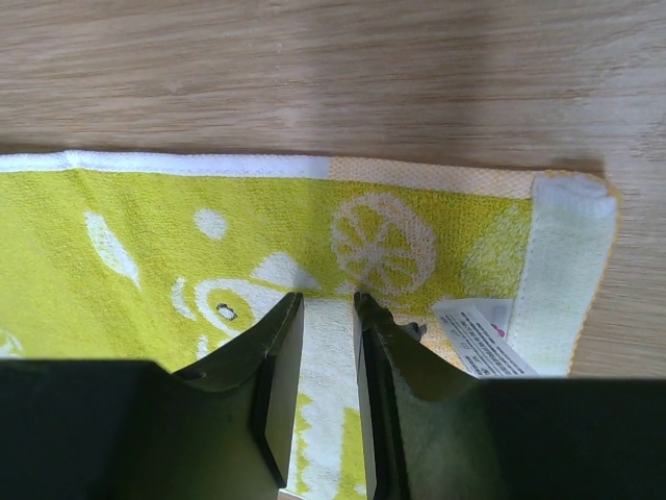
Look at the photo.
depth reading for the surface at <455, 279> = 129 millimeters
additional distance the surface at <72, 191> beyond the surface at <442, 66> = 67 millimeters
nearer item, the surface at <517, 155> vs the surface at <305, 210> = the surface at <517, 155>
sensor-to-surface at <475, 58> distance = 94 millimeters
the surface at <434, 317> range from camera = 141 millimeters
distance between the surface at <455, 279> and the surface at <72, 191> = 153 millimeters
